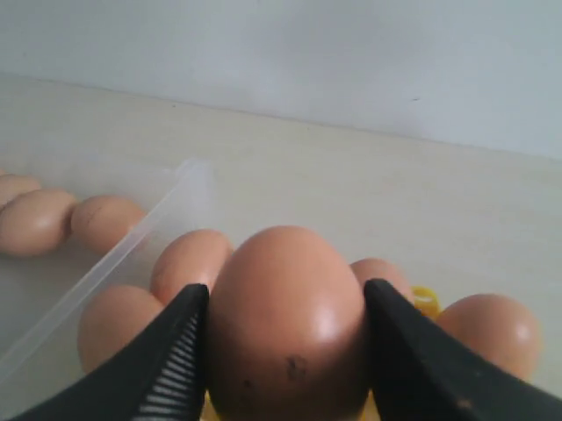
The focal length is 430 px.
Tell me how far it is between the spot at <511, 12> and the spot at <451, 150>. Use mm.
129 millimeters
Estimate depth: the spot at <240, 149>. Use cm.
43.5 centimeters
